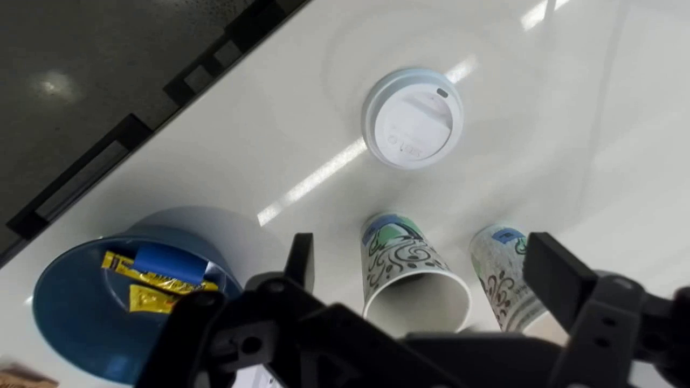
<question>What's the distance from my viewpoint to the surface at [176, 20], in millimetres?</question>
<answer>Depth: 1054 millimeters.</answer>
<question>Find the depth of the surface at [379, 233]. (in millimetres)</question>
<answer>The surface at [379, 233] sits about 365 millimeters away.</answer>
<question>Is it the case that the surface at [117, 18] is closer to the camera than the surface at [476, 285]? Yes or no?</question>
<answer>no</answer>
